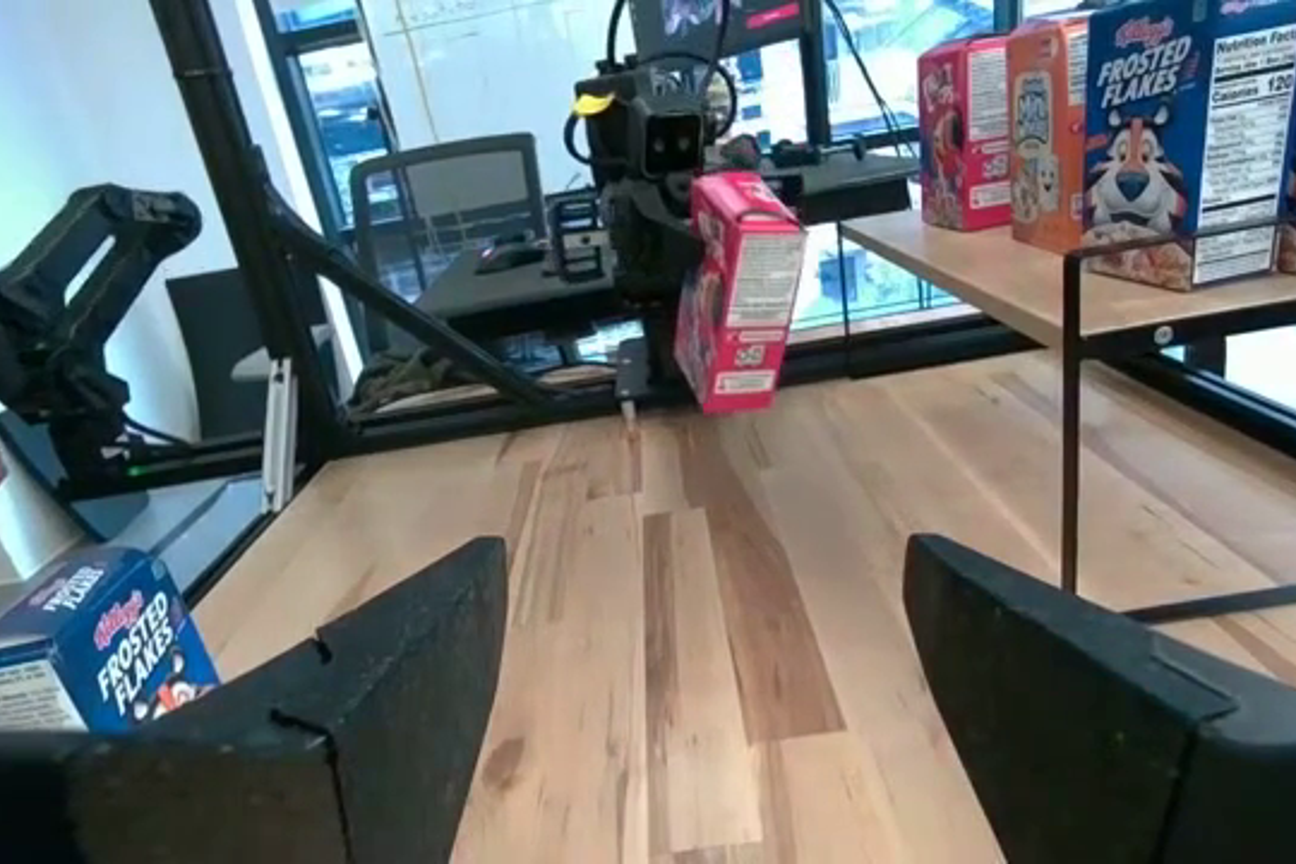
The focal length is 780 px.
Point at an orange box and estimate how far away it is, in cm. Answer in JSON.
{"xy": [1050, 44], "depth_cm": 41.5}
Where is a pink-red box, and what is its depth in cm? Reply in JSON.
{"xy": [735, 303], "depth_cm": 43.1}
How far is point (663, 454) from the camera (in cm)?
65.5
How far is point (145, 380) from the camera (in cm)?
335.4
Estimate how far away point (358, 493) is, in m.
0.689
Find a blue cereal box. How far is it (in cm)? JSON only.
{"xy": [90, 661], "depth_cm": 28.7}
